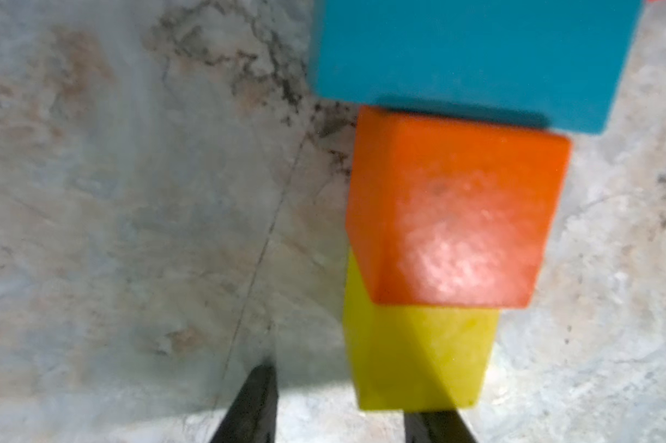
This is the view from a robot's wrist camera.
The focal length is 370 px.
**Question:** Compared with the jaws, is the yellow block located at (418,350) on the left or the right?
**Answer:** right

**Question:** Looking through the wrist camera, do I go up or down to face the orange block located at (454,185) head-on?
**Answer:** up

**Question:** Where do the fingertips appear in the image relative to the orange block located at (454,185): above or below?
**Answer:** below

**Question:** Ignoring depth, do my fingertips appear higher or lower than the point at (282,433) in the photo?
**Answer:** higher

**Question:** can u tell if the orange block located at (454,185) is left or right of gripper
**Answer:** right

